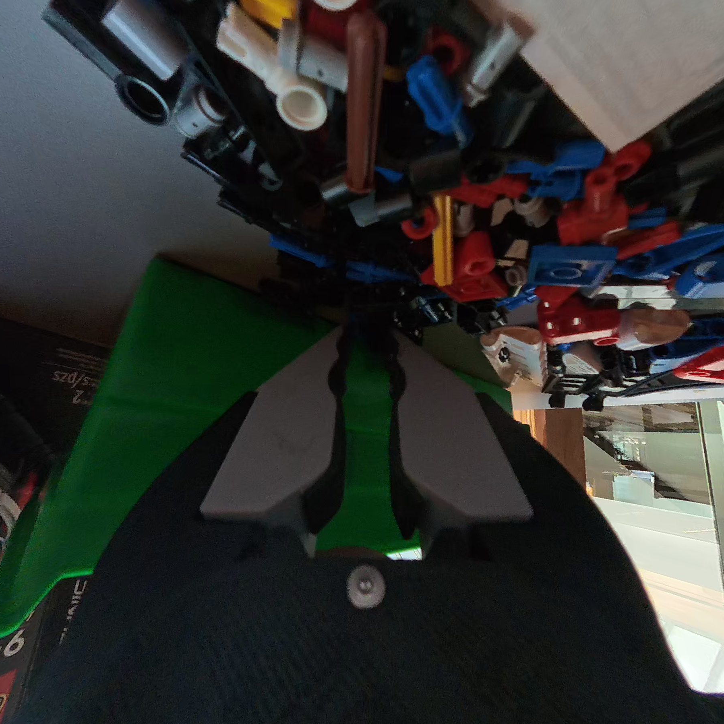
- Please tell me the depth of the green bin seen at (x=183, y=352) as seen from the camera.
- In camera coordinates, the green bin seen at (x=183, y=352) has a depth of 11.0 cm.
- Find the depth of the pale table seen at (x=68, y=163).
- The camera is separated from the pale table seen at (x=68, y=163) by 7.8 cm.
- What's the range from the camera to point (x=129, y=522)?
- The distance from the camera to point (x=129, y=522) is 6.3 cm.
- How much more distant from the viewpoint is point (x=22, y=702) than point (x=163, y=160)?
- Point (x=22, y=702) is farther from the camera than point (x=163, y=160) by 13.7 cm.
- Please report the distance between the lens and point (x=470, y=557).
- The camera depth at point (x=470, y=557) is 6.2 cm.
- Does point (x=391, y=194) lie beyond 9.2 cm of the camera?
- No
- The green bin seen at (x=183, y=352) from the pale table seen at (x=68, y=163), distance?
- In the real scene, the green bin seen at (x=183, y=352) and the pale table seen at (x=68, y=163) are separated by 5.5 cm, point to point.
- how far between point (x=22, y=702) and point (x=163, y=160)
- The real-world distance between point (x=22, y=702) and point (x=163, y=160) is approximately 34.1 cm.
